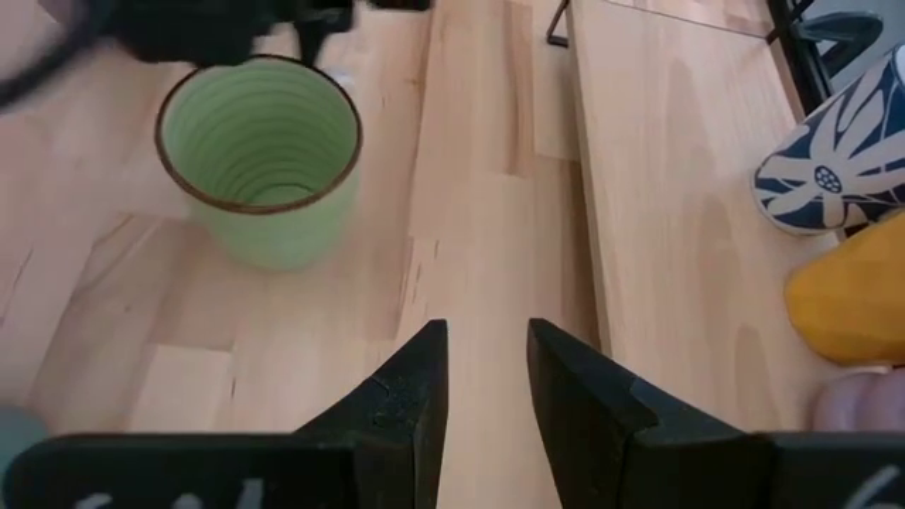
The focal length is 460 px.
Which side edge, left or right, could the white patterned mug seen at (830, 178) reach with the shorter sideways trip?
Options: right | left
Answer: right
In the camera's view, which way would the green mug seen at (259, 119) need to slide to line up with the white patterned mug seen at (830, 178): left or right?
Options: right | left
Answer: right
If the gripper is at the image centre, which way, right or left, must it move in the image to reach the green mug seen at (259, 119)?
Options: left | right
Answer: left
